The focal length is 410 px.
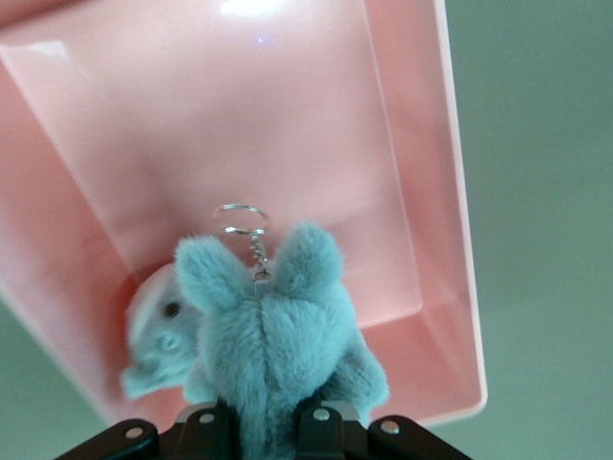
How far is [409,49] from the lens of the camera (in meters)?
0.218

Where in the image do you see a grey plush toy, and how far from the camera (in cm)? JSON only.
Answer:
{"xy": [266, 339], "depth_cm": 13.3}

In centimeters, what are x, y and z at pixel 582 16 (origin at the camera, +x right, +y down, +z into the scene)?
(17.1, -13.2, 25.3)

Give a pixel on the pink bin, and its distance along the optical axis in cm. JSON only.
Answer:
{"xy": [277, 109], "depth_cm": 26.6}

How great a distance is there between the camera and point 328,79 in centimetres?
25.9

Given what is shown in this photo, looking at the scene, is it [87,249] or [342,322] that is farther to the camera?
[87,249]

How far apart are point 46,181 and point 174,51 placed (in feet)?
0.397

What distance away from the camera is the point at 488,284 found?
34.8 cm

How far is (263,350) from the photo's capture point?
130mm

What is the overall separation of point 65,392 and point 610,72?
0.512m

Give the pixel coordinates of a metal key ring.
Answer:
(239,220)

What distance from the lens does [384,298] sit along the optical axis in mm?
348

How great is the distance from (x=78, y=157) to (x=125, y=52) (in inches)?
3.13

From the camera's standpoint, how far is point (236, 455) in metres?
0.121

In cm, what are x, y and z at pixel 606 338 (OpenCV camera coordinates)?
(29.1, 10.5, 39.2)

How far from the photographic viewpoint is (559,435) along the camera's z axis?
464 millimetres

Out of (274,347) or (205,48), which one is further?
(205,48)

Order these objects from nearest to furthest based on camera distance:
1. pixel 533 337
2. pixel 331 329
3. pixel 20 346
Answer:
pixel 331 329
pixel 20 346
pixel 533 337

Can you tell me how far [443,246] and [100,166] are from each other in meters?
0.240

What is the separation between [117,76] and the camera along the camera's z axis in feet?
0.819
